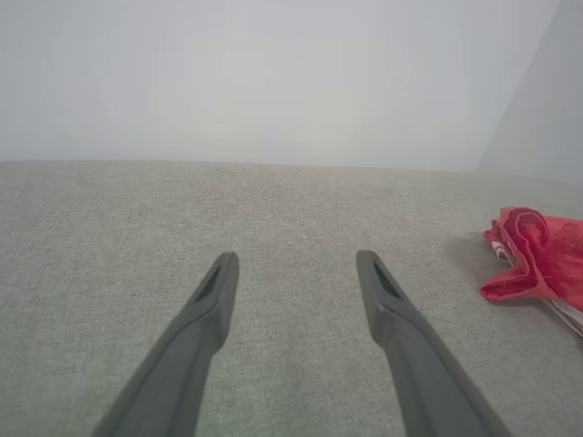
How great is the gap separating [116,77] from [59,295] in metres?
0.389

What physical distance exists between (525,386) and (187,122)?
0.533 metres

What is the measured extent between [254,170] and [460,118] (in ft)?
1.754

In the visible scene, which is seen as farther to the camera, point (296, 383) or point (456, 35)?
point (456, 35)

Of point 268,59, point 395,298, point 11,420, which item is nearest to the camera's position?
point 395,298

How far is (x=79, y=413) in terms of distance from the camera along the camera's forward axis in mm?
138

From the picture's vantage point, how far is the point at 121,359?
15.9 cm

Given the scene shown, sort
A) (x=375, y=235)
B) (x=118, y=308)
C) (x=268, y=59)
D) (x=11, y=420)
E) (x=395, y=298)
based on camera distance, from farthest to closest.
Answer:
(x=268, y=59)
(x=375, y=235)
(x=118, y=308)
(x=11, y=420)
(x=395, y=298)

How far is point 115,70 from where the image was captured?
443 mm

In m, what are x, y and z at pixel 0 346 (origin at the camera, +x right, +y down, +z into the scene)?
(-0.154, 0.068, 0.158)

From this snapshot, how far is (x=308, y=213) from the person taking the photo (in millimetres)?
278

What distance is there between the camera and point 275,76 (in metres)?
0.499

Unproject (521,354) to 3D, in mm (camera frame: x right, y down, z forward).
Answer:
(148, 88, 184)

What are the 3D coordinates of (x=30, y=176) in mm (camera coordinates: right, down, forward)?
(-260, -42, 299)

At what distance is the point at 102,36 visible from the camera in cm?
41.5

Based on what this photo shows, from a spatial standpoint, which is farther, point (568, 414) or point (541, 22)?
point (541, 22)

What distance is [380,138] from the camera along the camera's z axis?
61.7 centimetres

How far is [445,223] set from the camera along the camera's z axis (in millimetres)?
289

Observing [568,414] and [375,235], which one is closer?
[568,414]

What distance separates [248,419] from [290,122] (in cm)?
49.3

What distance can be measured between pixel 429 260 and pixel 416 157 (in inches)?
19.44

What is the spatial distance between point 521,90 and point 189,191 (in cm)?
75.1

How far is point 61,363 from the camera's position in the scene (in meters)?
0.154
